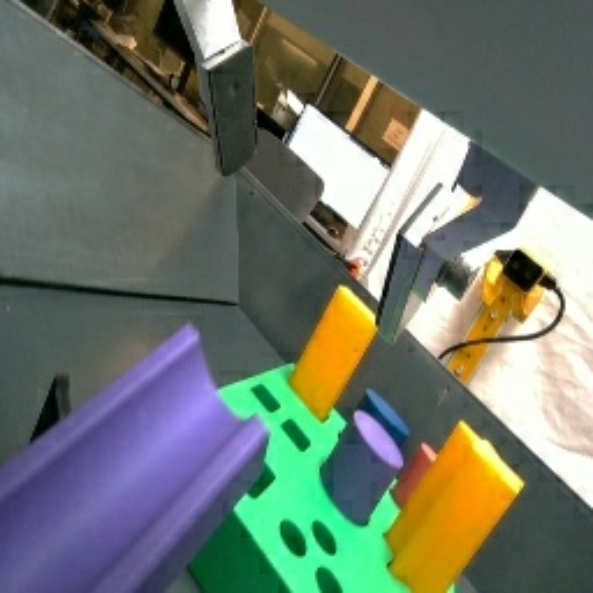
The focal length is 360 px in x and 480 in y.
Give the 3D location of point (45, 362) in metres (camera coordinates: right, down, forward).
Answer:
(-0.190, 0.039, 0.278)

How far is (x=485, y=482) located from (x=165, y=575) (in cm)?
22.2

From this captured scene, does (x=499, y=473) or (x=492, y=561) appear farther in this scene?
(x=492, y=561)

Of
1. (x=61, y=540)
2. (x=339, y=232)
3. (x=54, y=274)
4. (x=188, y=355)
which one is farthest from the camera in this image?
(x=339, y=232)

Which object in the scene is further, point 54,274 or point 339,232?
point 339,232

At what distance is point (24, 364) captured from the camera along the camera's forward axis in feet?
0.87

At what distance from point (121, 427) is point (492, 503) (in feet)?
0.80

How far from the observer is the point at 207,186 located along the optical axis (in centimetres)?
58.5

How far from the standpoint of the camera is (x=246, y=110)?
0.501 feet

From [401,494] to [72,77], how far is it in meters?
0.48

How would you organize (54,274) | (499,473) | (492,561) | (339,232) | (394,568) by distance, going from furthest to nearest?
(339,232) > (492,561) > (54,274) > (394,568) > (499,473)

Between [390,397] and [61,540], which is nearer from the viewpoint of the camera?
[61,540]

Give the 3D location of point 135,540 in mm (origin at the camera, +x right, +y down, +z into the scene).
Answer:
(-59, 70, 136)

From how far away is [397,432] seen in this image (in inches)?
14.00

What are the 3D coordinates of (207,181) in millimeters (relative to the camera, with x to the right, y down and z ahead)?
(-134, -140, 587)

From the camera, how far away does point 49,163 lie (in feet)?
1.15

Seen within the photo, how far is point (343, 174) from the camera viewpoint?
252.2cm

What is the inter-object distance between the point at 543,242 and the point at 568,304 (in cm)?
8.0

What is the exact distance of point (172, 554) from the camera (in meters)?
0.13

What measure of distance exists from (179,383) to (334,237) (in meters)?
2.73

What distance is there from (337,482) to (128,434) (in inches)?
7.49

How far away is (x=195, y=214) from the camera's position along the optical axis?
1.797 ft

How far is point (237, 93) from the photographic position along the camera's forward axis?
0.15 metres
